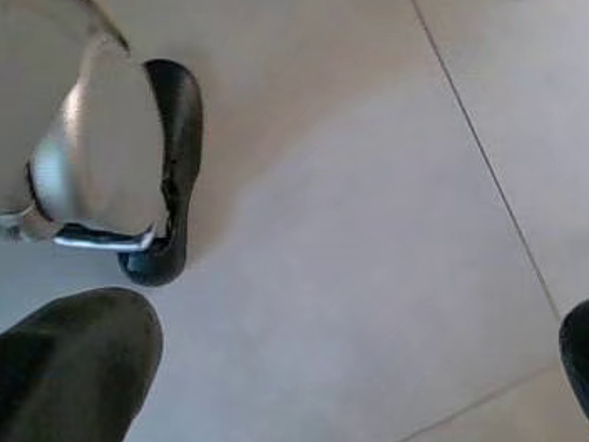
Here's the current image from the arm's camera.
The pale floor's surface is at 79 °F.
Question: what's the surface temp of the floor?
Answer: The floor's surface is at 79 °F.

Question: Range to the spot at <328, 436>? Give it in mm. Return JSON.
Answer: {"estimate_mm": 641}

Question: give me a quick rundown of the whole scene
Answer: Looking down at a pale floor with thin dark seams. At upper left there's a grey-white object with a shiny strip and a black, elongated piece beside it. Dark rounded shapes poke in at the lower left and right edges, and most of the floor between is clear.

Question: Is the spot at <62, 374> nearer to the camera than the spot at <300, 367>, or the other way round? Return JSON.
Answer: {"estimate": "spot at <62, 374>"}

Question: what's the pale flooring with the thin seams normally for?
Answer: It gives a hard, easy-to-clean surface to walk on.

Question: Say how far the floor located at <452, 96> is from the spot at <62, 374>. Give it in mm. Return JSON.
Answer: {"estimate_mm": 557}

Question: Estimate how far from the lens the floor located at <452, 96> is. Give it in mm. Return JSON.
Answer: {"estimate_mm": 590}

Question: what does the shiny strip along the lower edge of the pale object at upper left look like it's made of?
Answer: Metal, or metallic-finish plastic

